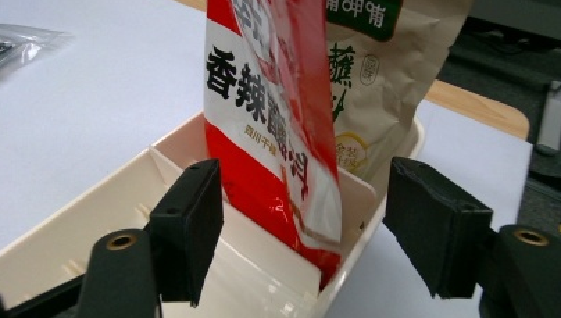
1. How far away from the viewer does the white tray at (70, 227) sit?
~16.9 cm.
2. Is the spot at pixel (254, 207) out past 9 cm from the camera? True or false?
True.
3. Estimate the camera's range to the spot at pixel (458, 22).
~12.1 cm.
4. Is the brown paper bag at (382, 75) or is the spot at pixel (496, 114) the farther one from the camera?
The spot at pixel (496, 114).
